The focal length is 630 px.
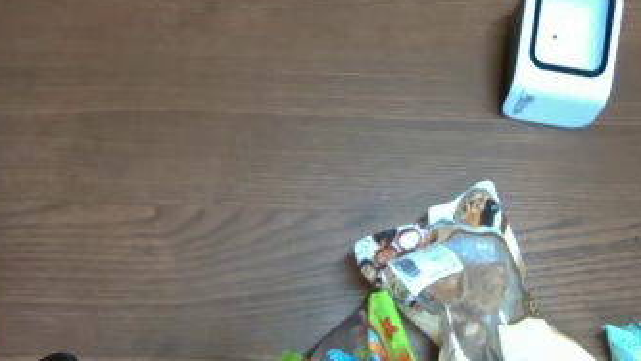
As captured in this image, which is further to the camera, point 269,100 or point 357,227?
point 269,100

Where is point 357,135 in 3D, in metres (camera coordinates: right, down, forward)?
(0.036, -0.041, 0.572)

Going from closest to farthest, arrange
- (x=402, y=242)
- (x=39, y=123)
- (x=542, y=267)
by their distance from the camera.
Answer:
(x=402, y=242) → (x=542, y=267) → (x=39, y=123)

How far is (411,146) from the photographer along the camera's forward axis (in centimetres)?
56.8

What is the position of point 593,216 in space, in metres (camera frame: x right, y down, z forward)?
(0.253, 0.033, 0.548)

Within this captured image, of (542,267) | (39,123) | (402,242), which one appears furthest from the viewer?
(39,123)

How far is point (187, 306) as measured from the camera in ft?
1.722

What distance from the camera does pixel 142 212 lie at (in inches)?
21.60

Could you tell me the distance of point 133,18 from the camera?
60.7 cm

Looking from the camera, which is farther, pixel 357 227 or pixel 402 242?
pixel 357 227

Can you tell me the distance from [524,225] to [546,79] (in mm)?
132

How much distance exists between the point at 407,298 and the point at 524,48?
23.9 centimetres

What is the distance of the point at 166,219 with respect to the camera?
0.547m

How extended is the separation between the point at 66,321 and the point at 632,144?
523 mm

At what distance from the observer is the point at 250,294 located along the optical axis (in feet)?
1.730

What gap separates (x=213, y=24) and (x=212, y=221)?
19.2 cm

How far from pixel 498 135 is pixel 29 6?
0.448 m

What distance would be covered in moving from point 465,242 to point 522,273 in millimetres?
60

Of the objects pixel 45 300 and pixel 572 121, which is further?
pixel 572 121

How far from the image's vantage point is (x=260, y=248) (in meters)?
0.539

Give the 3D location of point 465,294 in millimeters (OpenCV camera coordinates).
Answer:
(115, 90, 482)

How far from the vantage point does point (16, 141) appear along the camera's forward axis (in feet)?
1.862

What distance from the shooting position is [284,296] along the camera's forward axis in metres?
0.526
